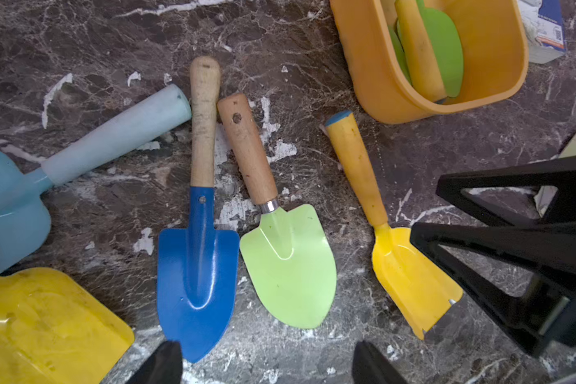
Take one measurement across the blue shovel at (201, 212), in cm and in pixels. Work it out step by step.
Real size: about 21.0 cm
Opposite edges: (189, 360), (214, 59)
Size in pixels = sqrt((214 - 189)^2 + (360 - 59)^2) = 302 px
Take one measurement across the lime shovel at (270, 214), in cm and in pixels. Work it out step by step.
Real size: about 19.0 cm
Opposite edges: (225, 98), (315, 327)
Size in pixels = sqrt((315 - 225)^2 + (327 - 98)^2) = 246 px
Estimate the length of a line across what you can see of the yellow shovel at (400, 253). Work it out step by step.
Real size: about 18.5 cm
Opposite edges: (330, 141), (440, 317)
Size in pixels = sqrt((440 - 330)^2 + (317 - 141)^2) = 208 px
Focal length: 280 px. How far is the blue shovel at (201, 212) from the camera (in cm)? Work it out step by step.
Depth = focal length * real size / size in pixels = 280 * 21.0 / 302 = 19.5 cm
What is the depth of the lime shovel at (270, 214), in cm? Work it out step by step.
Depth = focal length * real size / size in pixels = 280 * 19.0 / 246 = 21.6 cm
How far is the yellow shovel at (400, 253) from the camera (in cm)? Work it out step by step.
Depth = focal length * real size / size in pixels = 280 * 18.5 / 208 = 24.9 cm
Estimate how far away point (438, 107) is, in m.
0.22
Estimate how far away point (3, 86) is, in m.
0.19
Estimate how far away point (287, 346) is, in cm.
23.5
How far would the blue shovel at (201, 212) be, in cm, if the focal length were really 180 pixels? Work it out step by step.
Depth = focal length * real size / size in pixels = 180 * 21.0 / 302 = 12.5 cm
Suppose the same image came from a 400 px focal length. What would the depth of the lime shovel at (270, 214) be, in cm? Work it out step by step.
Depth = focal length * real size / size in pixels = 400 * 19.0 / 246 = 30.9 cm
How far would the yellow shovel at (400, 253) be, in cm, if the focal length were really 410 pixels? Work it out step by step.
Depth = focal length * real size / size in pixels = 410 * 18.5 / 208 = 36.5 cm
